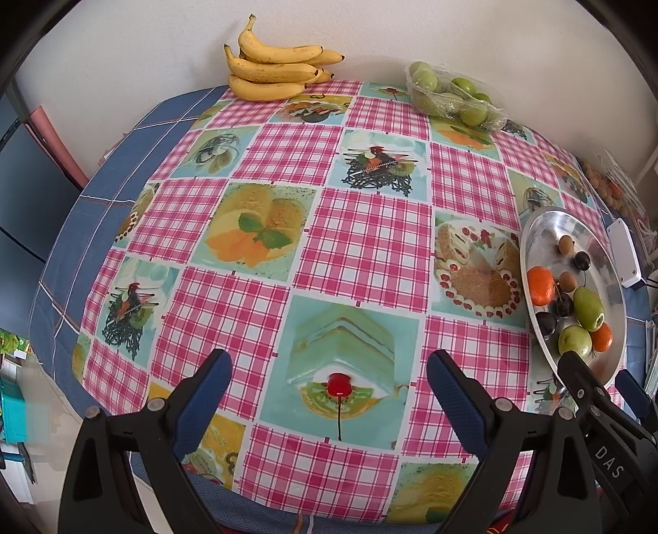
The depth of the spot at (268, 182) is 28.0 cm.
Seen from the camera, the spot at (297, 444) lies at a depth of 17.3 cm.
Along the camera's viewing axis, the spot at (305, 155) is 29.5 cm out.
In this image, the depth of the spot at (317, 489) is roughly 15.5 cm.
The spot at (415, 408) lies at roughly 18.0 cm from the camera.
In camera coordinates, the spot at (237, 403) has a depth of 18.9 cm.
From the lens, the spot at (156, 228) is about 26.9 cm away.
